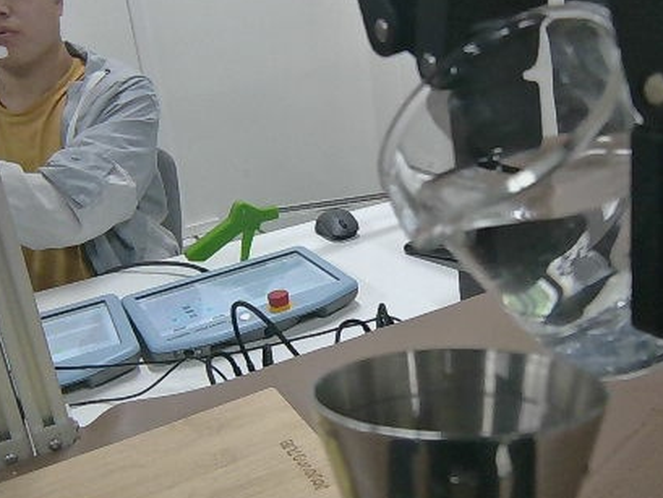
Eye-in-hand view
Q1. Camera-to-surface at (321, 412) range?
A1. 4.4 inches

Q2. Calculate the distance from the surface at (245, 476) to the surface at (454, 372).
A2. 17.2 inches

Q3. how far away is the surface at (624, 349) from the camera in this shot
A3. 5.7 inches

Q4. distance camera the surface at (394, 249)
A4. 50.5 inches

